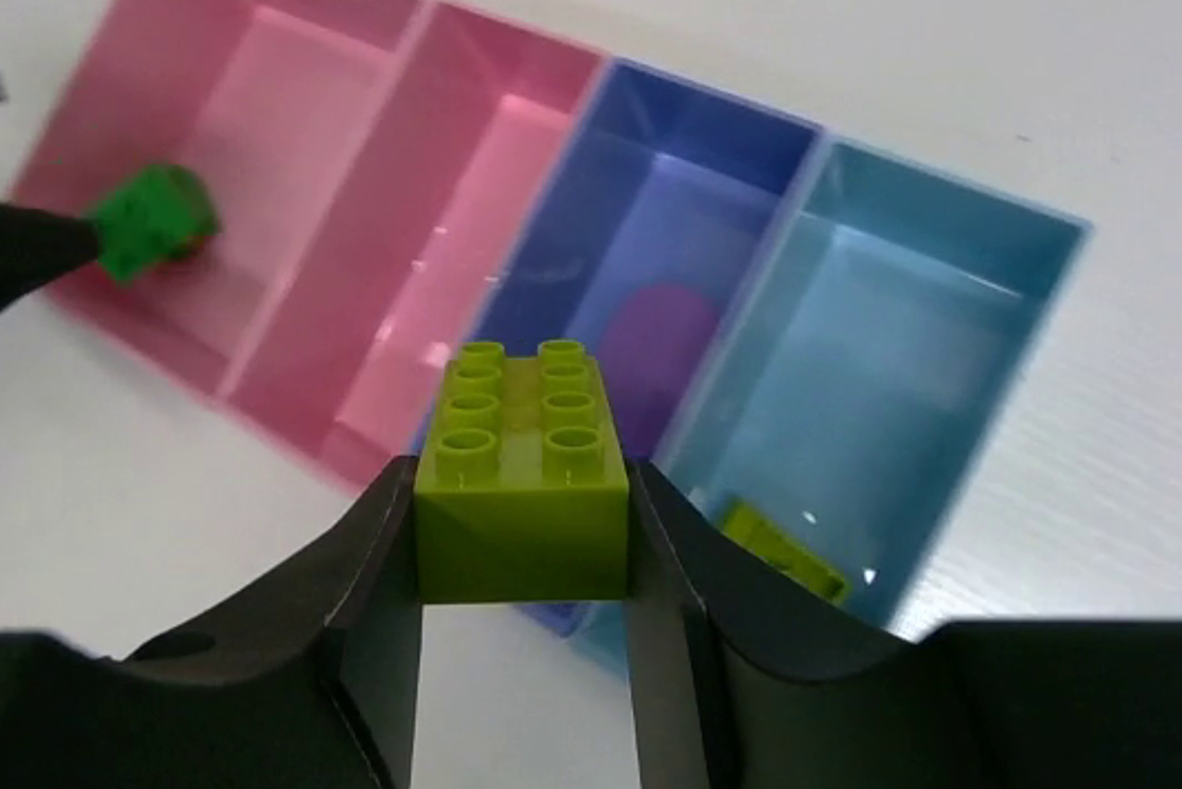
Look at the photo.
Query: Would you say the pink tray at column 374, row 132 is farther from the viewer than the yellow-green lego at column 521, row 476, or closer to the viewer?
Result: farther
Query: Is the yellow-green lego at column 521, row 476 less than 41 mm in width?
Result: Yes
Query: In the photo, does the pink tray at column 374, row 132 lie right or left of the small green lego at column 156, row 218?
Result: right
Query: left or right: which way does the yellow-green lego at column 521, row 476 go to reach the small green lego at column 156, row 218?
Result: left
Query: compared to the yellow-green lego at column 521, row 476, is the small green lego at column 156, row 218 farther from or closer to the camera?
Result: farther
